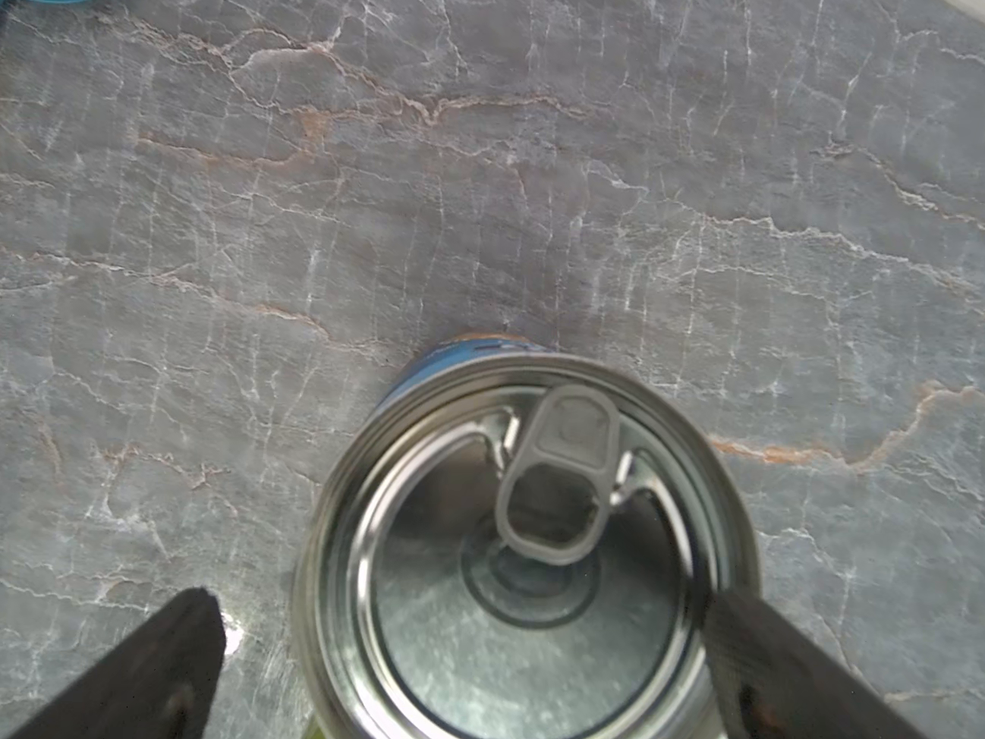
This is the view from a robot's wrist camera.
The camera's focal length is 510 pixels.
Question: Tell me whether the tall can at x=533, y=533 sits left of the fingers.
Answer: No.

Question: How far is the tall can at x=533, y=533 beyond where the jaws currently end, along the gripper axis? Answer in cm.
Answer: 0.7 cm.

